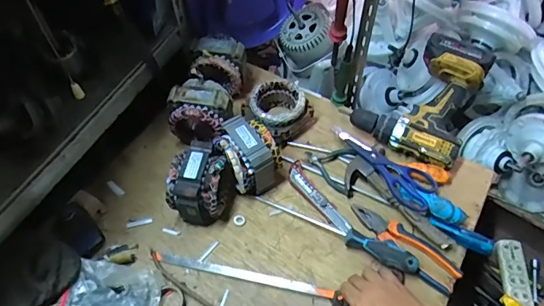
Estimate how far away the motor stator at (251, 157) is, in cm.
71.5
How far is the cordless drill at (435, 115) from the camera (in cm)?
76.6
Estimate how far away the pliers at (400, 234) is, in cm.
66.7
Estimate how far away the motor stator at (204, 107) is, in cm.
75.9
